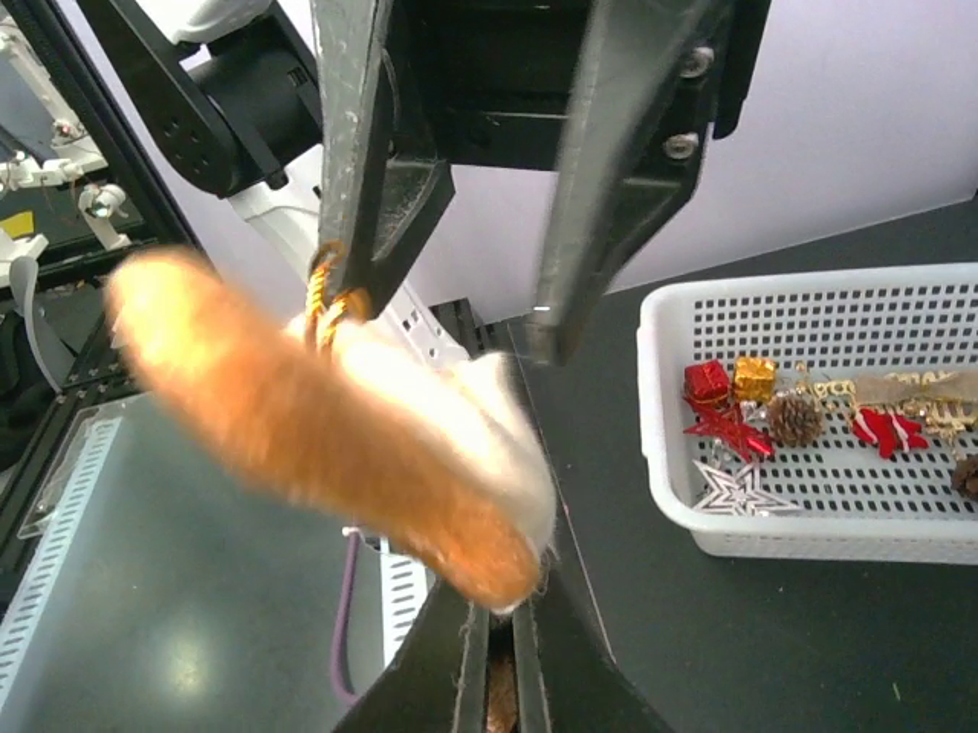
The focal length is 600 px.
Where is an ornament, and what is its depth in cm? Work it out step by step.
Pixel: (755, 373)
Edge pixels: (754, 358), (754, 400)
Apparent size = 400 - 358 = 42 px
Real size ≈ 4.1 cm
Distance from the camera = focal length * real size / apparent size = 600 * 4.1 / 42 = 58.6 cm
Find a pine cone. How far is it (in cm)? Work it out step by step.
Pixel: (792, 413)
Edge pixels: (794, 393), (794, 446)
Apparent size = 446 - 393 = 53 px
Real size ≈ 4.7 cm
Distance from the camera = focal length * real size / apparent size = 600 * 4.7 / 53 = 53.2 cm
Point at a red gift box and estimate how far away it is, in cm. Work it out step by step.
Pixel: (708, 381)
Edge pixels: (685, 382), (729, 382)
Apparent size = 729 - 685 = 44 px
Real size ≈ 3.9 cm
Distance from the camera = focal length * real size / apparent size = 600 * 3.9 / 44 = 53.2 cm
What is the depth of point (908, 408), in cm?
51.5
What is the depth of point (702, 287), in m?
0.558
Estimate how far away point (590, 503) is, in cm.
53.5
